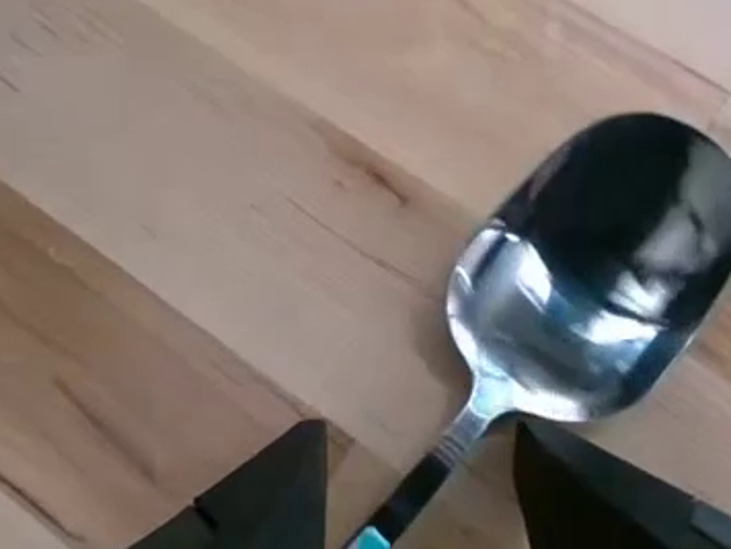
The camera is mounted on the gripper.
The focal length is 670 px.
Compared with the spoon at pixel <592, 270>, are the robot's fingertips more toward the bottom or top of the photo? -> bottom
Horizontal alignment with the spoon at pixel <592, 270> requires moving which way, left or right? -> right
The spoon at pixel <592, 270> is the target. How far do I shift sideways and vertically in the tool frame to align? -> right by 25 mm / up by 28 mm
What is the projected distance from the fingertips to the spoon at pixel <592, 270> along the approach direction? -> 6 mm
